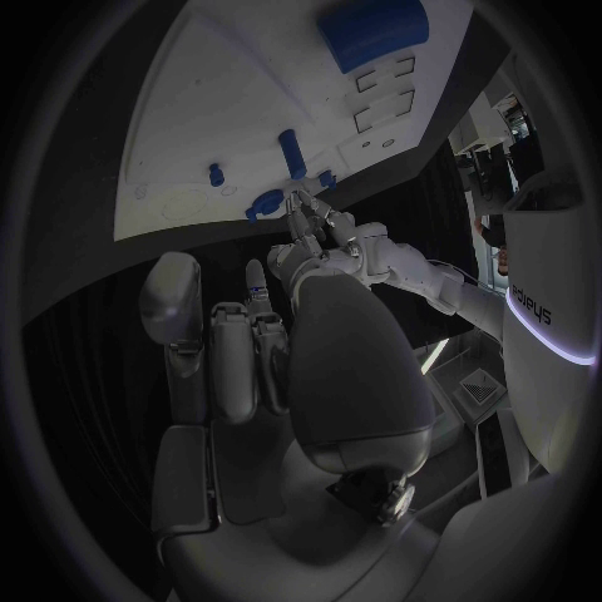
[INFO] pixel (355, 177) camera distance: 36 cm
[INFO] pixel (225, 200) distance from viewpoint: 22 cm
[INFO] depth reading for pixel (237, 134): 11 cm
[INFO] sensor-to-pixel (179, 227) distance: 22 cm
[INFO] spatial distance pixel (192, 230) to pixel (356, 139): 29 cm
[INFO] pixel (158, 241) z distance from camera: 22 cm
